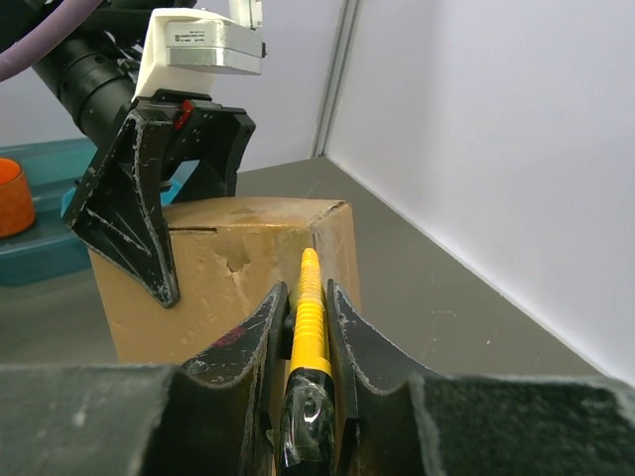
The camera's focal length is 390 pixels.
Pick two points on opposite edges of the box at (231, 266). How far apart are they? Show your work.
Real size: about 18.9 cm
Endpoints: (103, 305), (353, 231)
Size in the image = sqrt((353 - 103)^2 + (305 - 231)^2) = 261 px
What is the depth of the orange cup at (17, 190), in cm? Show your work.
Real size: about 9.8 cm
Endpoints: (17, 164), (17, 232)
Size in the image = 232 - 164 = 68 px
Distance from the camera = focal length * real size / size in the image = 390 * 9.8 / 68 = 56.2 cm
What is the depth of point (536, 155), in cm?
61.6
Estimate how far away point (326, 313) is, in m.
0.12
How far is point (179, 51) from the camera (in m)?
0.21
